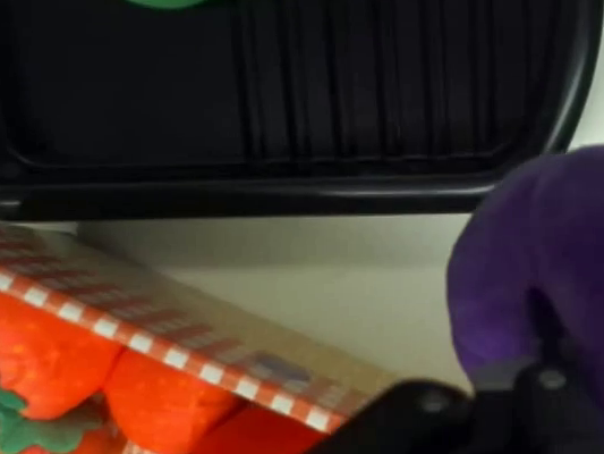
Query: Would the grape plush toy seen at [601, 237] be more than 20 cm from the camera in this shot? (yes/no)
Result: No.
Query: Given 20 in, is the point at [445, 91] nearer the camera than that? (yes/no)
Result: Yes.
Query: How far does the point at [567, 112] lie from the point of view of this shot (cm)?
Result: 26.6 cm.
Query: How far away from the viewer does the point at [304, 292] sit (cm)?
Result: 33.2 cm.
